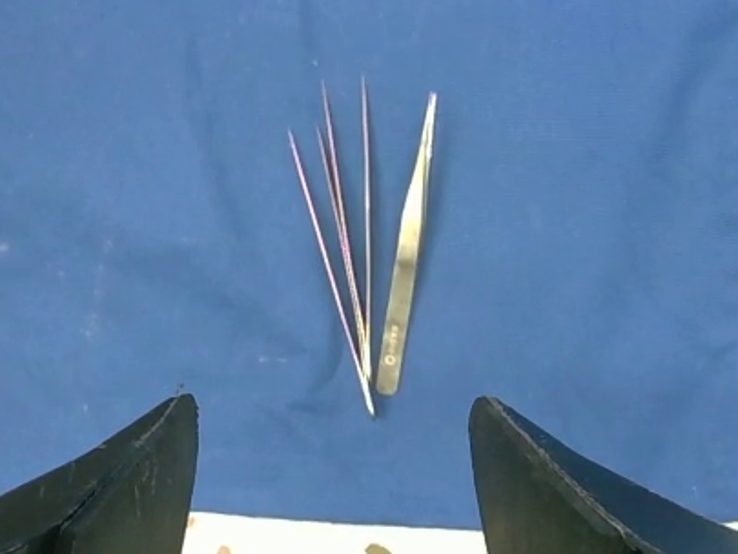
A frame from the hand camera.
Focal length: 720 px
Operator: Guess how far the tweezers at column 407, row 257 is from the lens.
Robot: 0.314 meters
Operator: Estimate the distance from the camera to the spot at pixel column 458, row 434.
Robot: 0.323 meters
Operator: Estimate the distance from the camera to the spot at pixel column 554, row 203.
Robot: 0.306 meters
